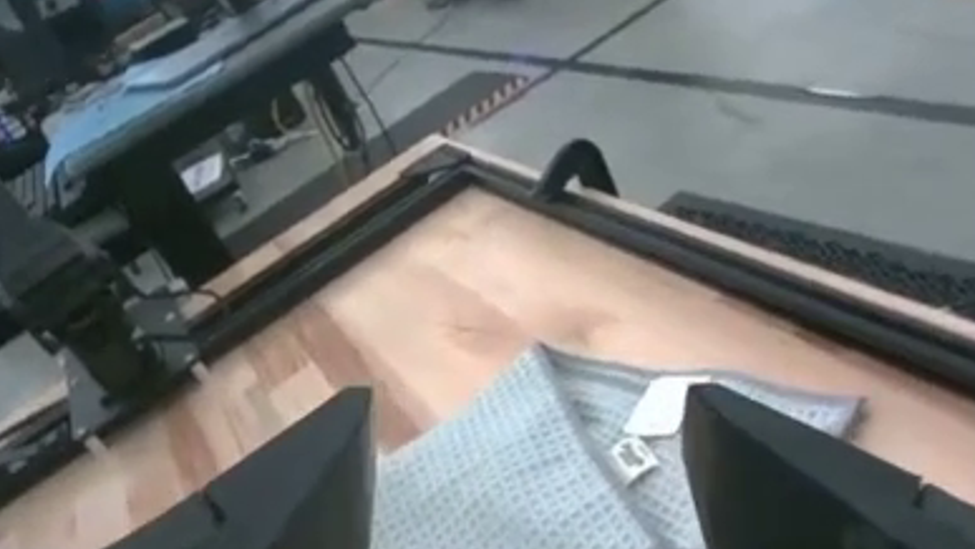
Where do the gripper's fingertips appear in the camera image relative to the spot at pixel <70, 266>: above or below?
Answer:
below
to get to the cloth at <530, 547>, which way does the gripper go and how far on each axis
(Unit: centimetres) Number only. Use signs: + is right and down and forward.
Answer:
3, 21, 24
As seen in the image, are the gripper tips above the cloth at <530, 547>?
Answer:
yes
